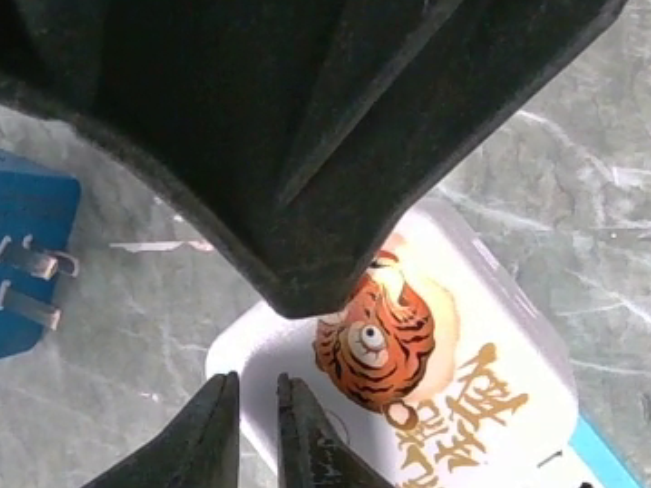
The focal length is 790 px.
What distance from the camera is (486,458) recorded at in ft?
0.47

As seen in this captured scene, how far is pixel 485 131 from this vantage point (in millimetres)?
115

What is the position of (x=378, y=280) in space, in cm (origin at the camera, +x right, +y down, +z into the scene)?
(0.9, 0.7, 14.4)

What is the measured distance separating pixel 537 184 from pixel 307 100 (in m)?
0.14

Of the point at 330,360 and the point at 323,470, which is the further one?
the point at 330,360

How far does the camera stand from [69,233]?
0.838 ft

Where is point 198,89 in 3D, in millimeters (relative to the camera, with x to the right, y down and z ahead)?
(-15, -18, 94)

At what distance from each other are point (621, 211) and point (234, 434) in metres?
0.14

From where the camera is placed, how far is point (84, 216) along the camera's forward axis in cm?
25.4

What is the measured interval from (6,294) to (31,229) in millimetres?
21

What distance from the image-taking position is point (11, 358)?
262 millimetres

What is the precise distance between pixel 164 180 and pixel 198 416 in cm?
3.9

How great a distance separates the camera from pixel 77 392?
25.7cm

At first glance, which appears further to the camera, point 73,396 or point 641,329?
point 73,396

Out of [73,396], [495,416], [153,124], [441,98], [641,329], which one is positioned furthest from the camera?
[73,396]

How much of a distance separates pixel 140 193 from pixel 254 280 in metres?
0.13

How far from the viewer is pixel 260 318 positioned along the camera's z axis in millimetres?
152

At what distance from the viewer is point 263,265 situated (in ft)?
0.40

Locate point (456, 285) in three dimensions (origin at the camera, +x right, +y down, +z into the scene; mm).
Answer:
(23, 8, 141)

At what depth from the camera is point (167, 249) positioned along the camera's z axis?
0.817 ft

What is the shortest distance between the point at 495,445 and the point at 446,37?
0.247 feet

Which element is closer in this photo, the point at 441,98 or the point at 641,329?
the point at 441,98

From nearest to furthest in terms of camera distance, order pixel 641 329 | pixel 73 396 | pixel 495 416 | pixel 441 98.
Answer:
pixel 441 98 < pixel 495 416 < pixel 641 329 < pixel 73 396
